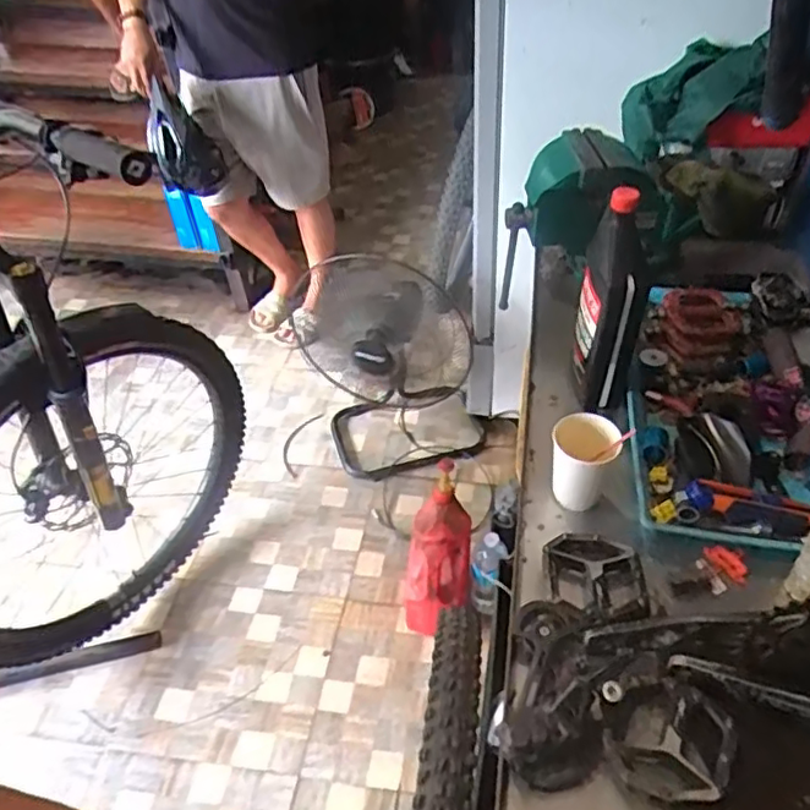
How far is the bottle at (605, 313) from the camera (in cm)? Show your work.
Edges: (631, 185), (590, 412)
True span ≈ 27.6 cm
Span in the image = √((631 − 590)² + (412 − 185)²) = 231 px
Focal length ≈ 710 px
Depth = focal length × true span ÷ span in the image = 710 × 27.6 ÷ 231 = 84.8 cm
